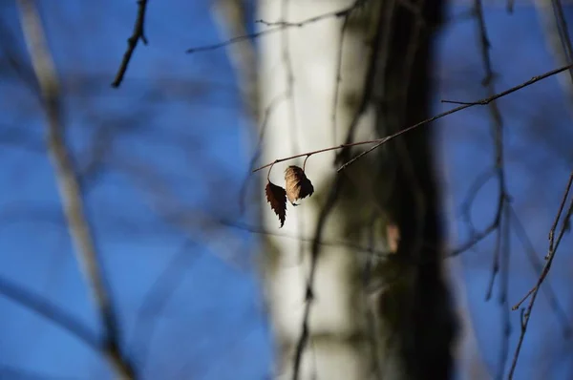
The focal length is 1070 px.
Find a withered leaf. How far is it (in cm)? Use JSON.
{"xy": [277, 200], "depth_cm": 82.9}
